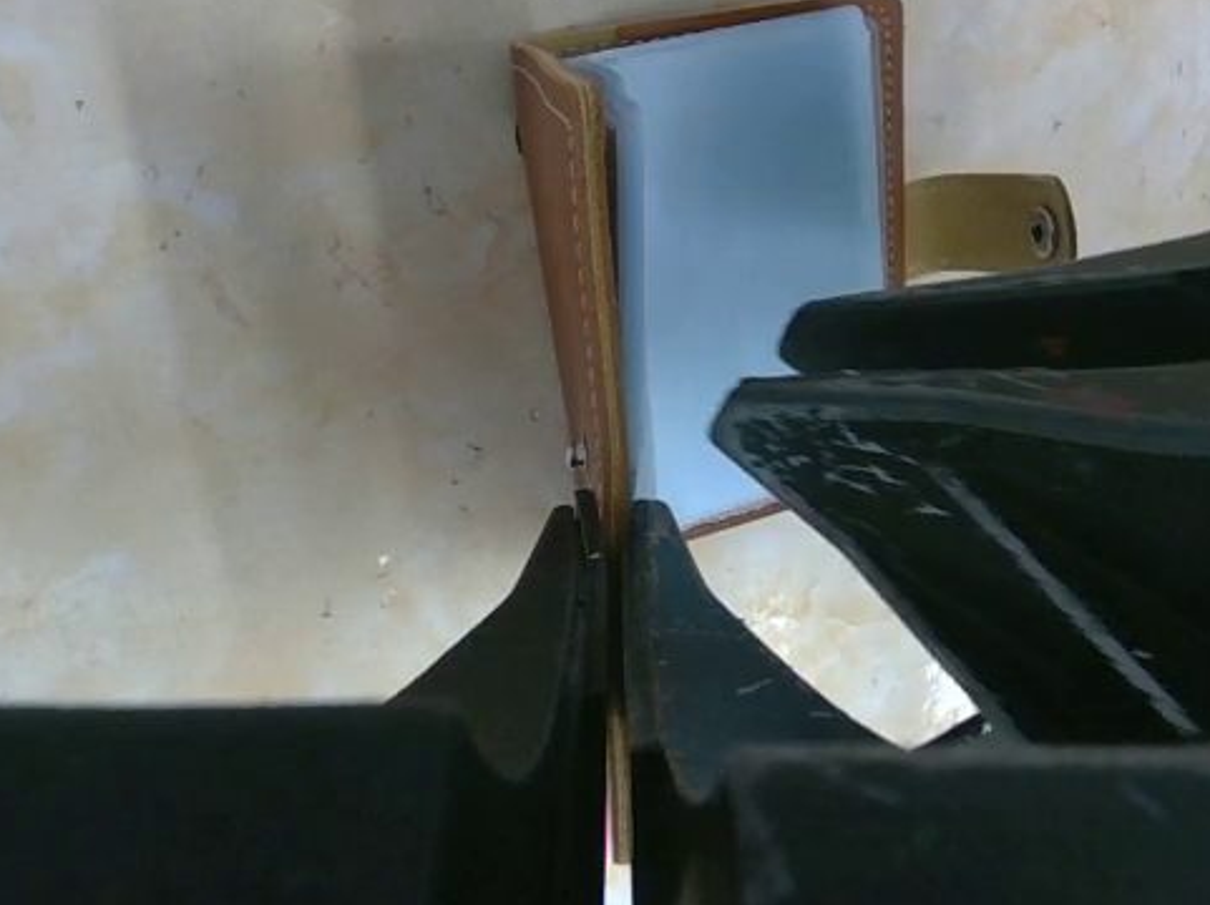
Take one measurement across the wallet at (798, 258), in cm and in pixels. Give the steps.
Physical size: about 10.4 cm
Endpoints: (546, 296), (1071, 217)
Apparent size = sqrt((1071 - 546)^2 + (296 - 217)^2) = 531 px
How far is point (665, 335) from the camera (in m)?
0.194
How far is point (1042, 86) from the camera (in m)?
0.266
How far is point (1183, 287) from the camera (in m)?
0.152
